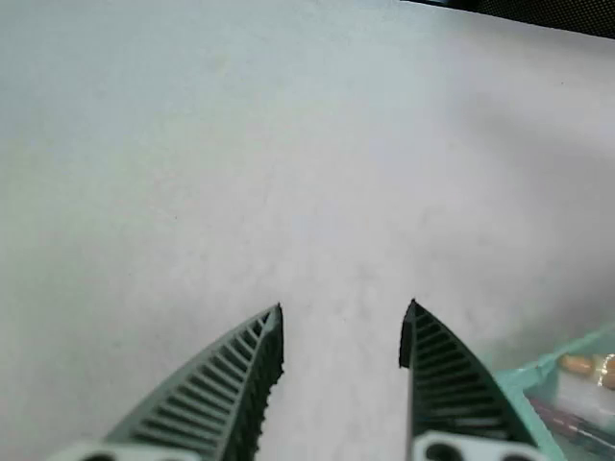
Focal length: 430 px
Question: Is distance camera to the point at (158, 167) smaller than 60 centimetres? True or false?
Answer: true

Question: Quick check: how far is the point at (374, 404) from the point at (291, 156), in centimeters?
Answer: approximately 14.8 centimetres

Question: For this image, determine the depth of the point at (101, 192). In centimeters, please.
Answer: approximately 25.3 centimetres

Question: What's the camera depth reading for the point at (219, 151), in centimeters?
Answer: approximately 26.8 centimetres

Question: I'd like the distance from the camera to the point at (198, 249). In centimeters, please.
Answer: approximately 22.6 centimetres

